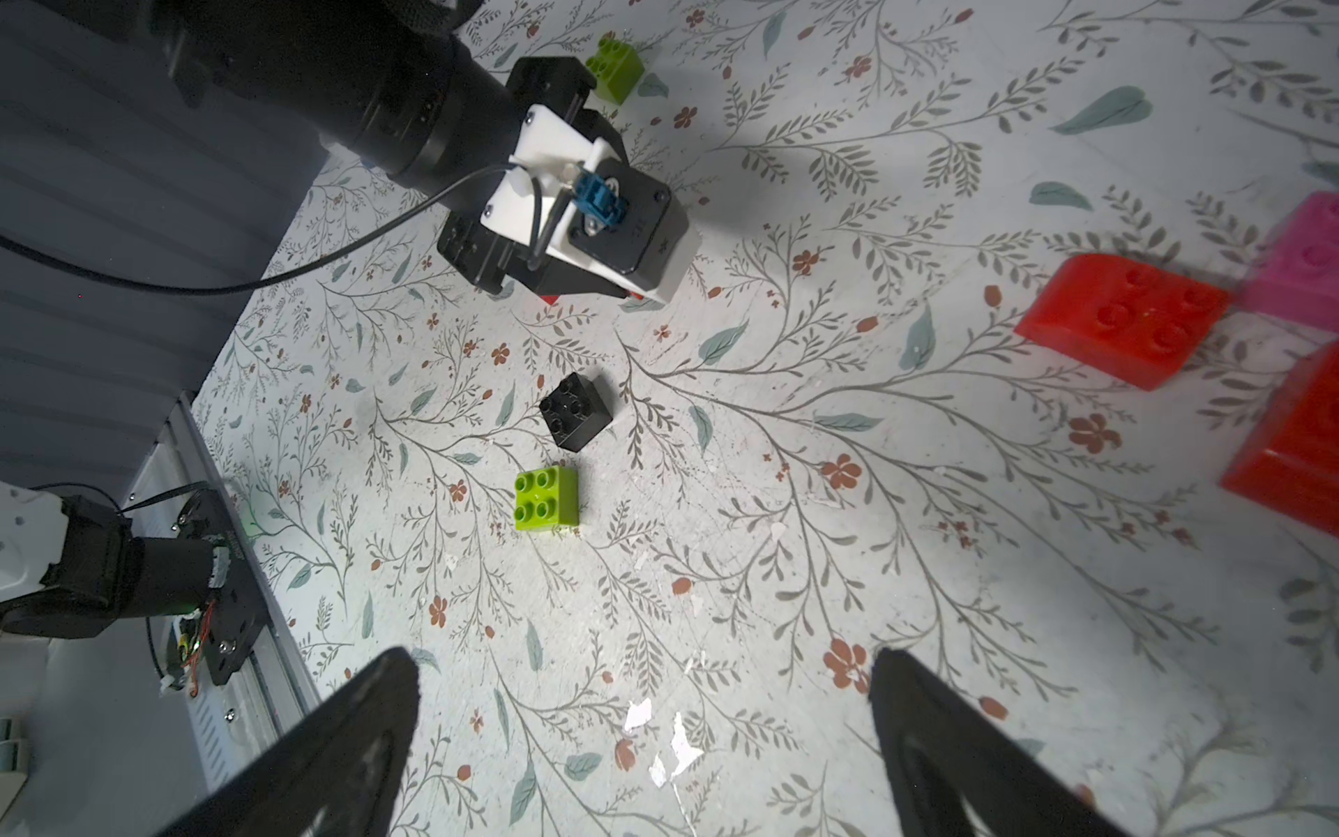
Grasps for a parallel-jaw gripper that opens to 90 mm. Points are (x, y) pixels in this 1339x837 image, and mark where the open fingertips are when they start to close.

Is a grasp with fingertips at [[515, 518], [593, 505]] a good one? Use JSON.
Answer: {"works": true}

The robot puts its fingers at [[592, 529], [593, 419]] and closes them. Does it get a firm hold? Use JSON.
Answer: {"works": false, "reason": "misses"}

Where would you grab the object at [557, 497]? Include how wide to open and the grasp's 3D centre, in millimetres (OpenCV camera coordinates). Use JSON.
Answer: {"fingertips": [[546, 457], [556, 552]], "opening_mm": 55, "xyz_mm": [-59, 52, 284]}

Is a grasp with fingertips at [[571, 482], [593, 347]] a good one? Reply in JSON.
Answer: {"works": false, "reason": "blocked"}

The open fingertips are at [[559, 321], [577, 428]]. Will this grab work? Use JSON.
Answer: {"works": false, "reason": "finger_hits_object"}

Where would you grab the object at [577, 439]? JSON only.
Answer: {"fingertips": [[549, 443], [612, 384]]}

